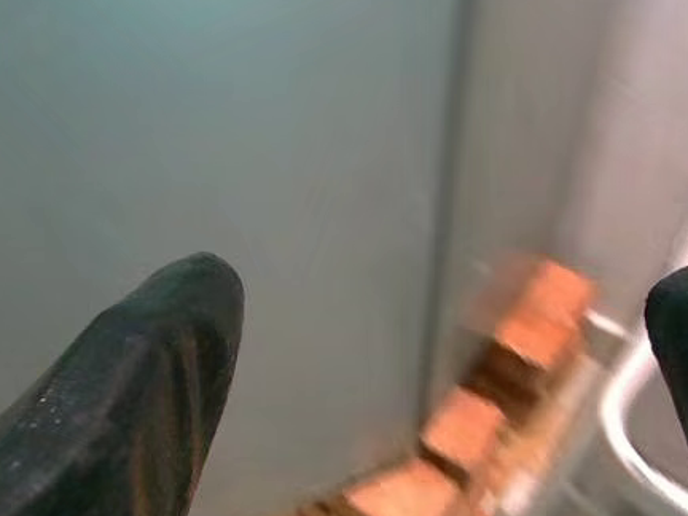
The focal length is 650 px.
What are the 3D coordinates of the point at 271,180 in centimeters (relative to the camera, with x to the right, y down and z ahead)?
(-4.6, -5.0, 41.8)

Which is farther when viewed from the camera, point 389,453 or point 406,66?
point 389,453

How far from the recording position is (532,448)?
3.097 feet

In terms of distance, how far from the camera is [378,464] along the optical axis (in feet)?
2.39

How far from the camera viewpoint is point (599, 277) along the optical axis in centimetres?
97.6

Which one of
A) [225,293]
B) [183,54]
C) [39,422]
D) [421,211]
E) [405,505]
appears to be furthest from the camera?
[405,505]

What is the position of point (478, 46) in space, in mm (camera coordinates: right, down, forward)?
(93, -146, 431)

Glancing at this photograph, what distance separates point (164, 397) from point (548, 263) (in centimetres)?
93.9

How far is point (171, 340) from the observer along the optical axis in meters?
0.07

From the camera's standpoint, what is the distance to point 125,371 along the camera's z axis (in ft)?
0.22

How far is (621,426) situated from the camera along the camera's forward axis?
52.3cm

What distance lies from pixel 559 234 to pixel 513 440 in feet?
1.04

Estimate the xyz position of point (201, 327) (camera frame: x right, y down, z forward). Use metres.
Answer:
(-0.018, 0.009, 0.083)

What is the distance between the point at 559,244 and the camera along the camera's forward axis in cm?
95.9

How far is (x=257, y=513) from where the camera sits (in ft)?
2.24

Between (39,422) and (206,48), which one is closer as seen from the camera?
(39,422)

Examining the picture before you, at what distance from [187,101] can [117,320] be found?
1.007 feet

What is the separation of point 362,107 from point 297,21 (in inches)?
2.93

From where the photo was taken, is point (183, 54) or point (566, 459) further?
point (566, 459)

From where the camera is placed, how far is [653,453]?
503mm

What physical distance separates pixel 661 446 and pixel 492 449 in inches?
12.26

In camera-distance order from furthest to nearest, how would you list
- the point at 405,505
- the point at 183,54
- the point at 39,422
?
the point at 405,505
the point at 183,54
the point at 39,422

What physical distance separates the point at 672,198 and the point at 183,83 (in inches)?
28.41
